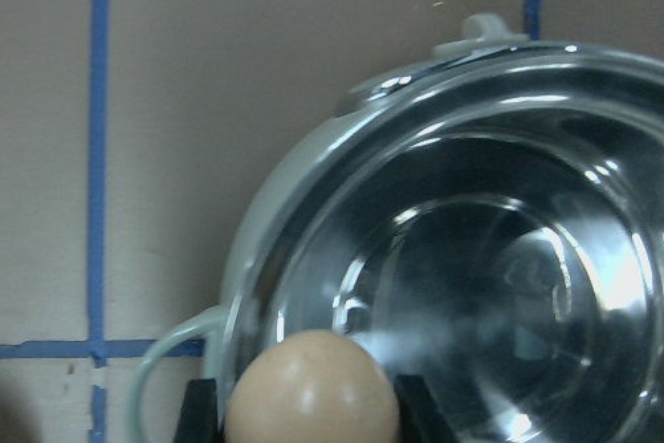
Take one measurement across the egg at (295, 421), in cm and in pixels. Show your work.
Physical size ≈ 3.9 cm
Edge pixels: (224, 421), (398, 421)
Size in pixels = 398 - 224 = 174 px
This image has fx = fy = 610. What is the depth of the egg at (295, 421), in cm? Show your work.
Distance from the camera = focal length × physical size / size in pixels = 610 × 3.9 / 174 = 13.7 cm
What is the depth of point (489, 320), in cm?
31.1
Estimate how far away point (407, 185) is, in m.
0.286
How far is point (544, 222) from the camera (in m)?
0.306
